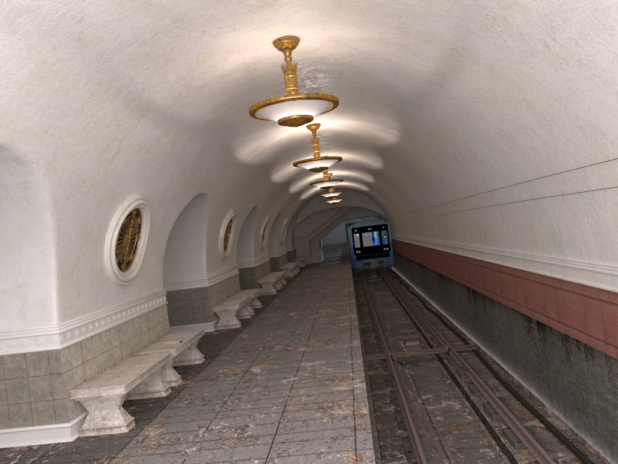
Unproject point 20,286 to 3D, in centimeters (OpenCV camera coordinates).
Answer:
(-303, 57, 563)

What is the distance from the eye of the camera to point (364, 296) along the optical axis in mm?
21493

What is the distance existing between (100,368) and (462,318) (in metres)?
9.18

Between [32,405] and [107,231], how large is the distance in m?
2.14

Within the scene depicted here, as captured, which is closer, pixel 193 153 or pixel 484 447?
pixel 484 447

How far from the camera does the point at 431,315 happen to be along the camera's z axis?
1607 cm

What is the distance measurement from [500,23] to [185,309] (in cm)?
911

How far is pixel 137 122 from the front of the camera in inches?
236

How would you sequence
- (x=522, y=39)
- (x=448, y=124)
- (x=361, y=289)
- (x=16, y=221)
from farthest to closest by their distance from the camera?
(x=361, y=289) > (x=448, y=124) > (x=16, y=221) > (x=522, y=39)

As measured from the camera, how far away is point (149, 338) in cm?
806

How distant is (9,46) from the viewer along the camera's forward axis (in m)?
3.63

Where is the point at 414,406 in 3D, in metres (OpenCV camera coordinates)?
(1.64, 2.73, 8.36)

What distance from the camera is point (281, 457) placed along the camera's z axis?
4569 millimetres

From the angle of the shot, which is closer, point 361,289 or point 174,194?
point 174,194

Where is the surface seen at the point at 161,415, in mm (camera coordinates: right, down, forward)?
(-1688, 2095, 6123)

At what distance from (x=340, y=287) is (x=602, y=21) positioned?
14.2 m

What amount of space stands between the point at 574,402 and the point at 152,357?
5.36m

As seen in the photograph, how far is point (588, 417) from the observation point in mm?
6293

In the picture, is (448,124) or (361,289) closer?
(448,124)

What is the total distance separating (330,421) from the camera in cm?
528

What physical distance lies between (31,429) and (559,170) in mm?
6156

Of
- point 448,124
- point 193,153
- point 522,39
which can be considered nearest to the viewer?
point 522,39

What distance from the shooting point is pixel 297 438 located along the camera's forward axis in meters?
4.95
